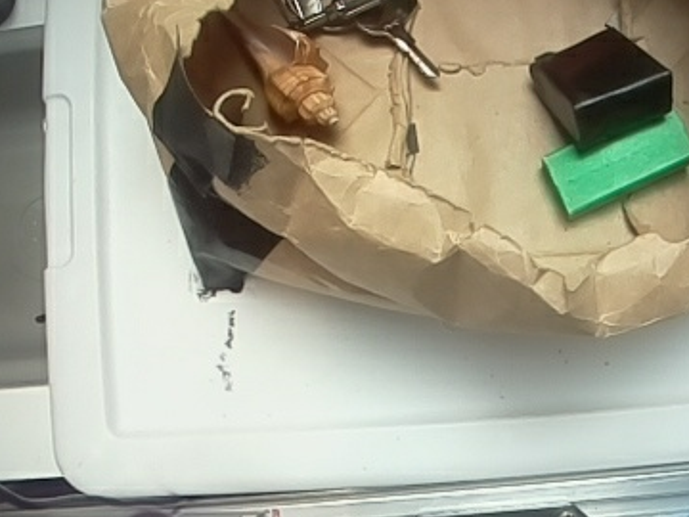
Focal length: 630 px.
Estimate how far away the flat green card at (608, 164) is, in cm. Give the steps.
Real span ~ 6.1 cm
Endpoints: (555, 190), (685, 129)
Span in pixels = sqrt((685 - 555)**2 + (190 - 129)**2) = 144 px
Distance from the camera = focal length * real span / span in pixels = 630 * 6.1 / 144 = 26.7 cm
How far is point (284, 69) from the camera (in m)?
0.26
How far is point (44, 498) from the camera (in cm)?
29.4
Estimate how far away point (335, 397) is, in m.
0.28
